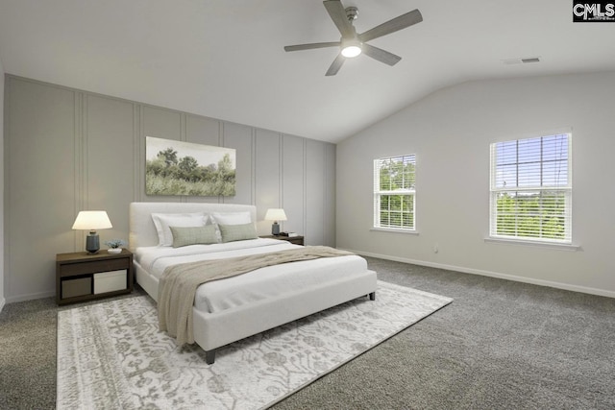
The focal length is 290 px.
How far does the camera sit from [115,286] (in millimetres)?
3582

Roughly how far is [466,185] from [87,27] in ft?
18.0

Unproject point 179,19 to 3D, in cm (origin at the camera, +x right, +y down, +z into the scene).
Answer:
(-133, -192, 299)

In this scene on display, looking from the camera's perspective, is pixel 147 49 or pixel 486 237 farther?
pixel 486 237

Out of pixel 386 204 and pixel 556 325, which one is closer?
pixel 556 325

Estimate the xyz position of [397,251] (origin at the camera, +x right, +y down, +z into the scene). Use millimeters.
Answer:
(1823, 936, 5863)

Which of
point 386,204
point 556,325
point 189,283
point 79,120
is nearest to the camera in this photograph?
point 189,283

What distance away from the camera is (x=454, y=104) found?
16.5 feet

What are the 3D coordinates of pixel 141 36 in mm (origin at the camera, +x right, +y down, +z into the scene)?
(-1794, -1820, 3127)

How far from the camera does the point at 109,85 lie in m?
3.77

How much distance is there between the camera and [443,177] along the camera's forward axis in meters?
5.19

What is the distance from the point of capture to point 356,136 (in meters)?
6.59

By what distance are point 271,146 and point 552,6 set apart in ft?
14.3

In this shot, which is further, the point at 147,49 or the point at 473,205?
the point at 473,205

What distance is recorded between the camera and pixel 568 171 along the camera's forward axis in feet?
13.1

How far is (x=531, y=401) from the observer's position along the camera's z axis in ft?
5.79

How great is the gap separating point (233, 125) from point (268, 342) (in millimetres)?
3929

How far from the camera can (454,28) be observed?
3.38 meters

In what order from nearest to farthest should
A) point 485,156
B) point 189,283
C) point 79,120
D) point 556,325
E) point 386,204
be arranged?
1. point 189,283
2. point 556,325
3. point 79,120
4. point 485,156
5. point 386,204

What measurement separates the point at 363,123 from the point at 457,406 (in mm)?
5313

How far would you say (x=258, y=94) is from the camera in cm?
455

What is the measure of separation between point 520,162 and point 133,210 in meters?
5.76

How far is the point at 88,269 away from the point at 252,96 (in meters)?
3.22
